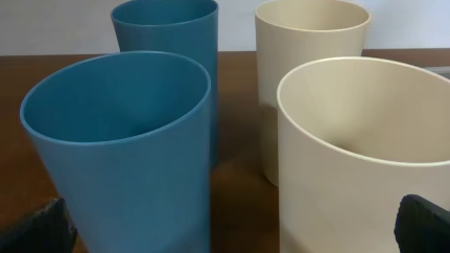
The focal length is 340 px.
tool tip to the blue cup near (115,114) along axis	0.111 m
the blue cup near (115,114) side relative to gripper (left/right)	Left
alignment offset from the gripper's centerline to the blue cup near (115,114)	Left 0.075 m, down 0.030 m
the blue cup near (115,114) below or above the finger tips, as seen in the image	Above
